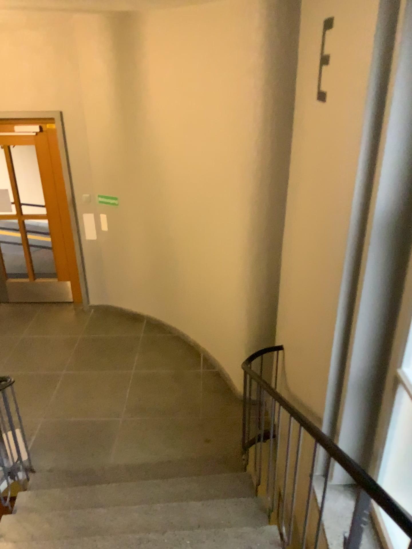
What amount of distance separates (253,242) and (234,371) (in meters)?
1.40

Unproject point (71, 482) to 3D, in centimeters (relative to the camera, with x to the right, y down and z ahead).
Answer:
(-96, 152, 322)

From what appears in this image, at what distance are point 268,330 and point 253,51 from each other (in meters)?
2.18

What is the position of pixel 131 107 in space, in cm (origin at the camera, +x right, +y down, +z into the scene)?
(-76, -166, 465)

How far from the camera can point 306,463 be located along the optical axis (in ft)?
7.25

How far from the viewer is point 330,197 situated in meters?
2.25

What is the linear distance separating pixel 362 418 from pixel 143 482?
1692 millimetres

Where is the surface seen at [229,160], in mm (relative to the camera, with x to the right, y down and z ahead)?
(202, -887, 3732)

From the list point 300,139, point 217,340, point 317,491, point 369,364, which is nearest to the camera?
point 369,364

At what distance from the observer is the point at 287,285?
10.7 ft

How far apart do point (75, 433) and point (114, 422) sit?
34cm

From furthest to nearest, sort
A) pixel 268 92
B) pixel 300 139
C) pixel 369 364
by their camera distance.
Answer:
pixel 268 92 > pixel 300 139 > pixel 369 364

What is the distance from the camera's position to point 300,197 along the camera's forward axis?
279cm

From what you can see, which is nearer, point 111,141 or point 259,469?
point 259,469

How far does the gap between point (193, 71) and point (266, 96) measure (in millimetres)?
1003

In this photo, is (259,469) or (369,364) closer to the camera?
(369,364)

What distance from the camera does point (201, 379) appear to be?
4629 mm

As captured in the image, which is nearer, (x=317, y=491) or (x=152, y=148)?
(x=317, y=491)

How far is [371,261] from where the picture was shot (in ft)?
6.57

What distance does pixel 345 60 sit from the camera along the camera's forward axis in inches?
76.5

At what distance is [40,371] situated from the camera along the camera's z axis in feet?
15.5

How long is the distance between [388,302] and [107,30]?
13.1ft

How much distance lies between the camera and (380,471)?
2291 mm
